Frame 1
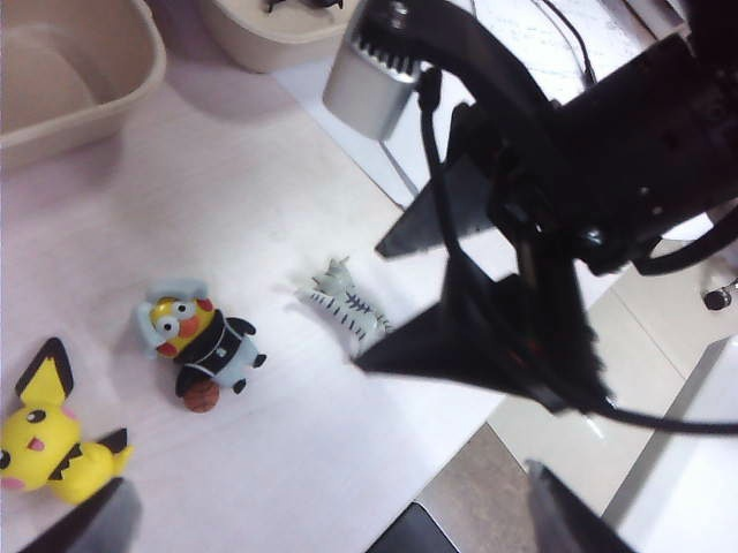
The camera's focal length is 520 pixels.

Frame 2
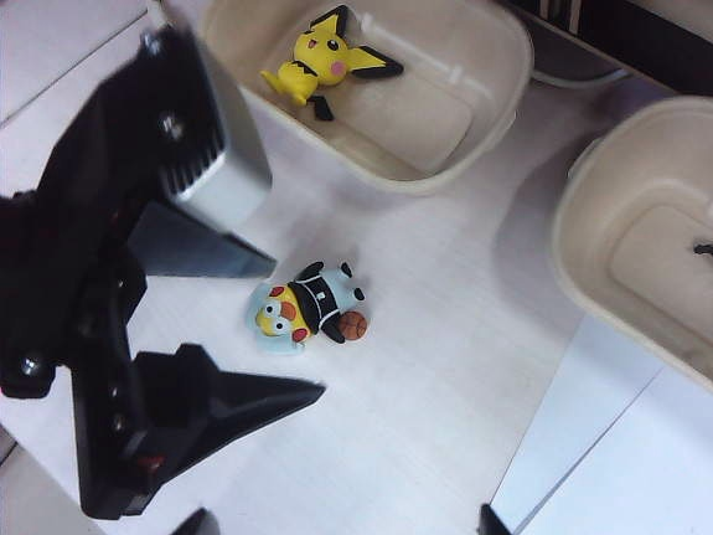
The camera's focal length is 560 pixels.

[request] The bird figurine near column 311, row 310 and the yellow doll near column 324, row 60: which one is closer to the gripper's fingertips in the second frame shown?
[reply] the bird figurine
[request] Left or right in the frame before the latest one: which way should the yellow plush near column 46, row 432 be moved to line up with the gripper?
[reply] right
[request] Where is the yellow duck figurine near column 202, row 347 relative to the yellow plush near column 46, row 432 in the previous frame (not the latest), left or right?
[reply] right
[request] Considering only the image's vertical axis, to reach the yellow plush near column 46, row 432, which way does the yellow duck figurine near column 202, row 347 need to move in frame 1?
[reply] down
